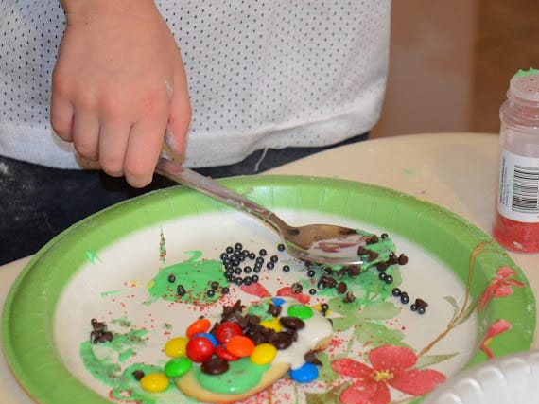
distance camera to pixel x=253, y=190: 0.793 meters
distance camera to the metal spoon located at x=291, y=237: 0.754 meters
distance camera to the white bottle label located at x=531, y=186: 0.717 meters
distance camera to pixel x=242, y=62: 0.849 meters
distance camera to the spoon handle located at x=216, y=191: 0.766 meters
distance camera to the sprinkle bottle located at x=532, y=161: 0.713 meters
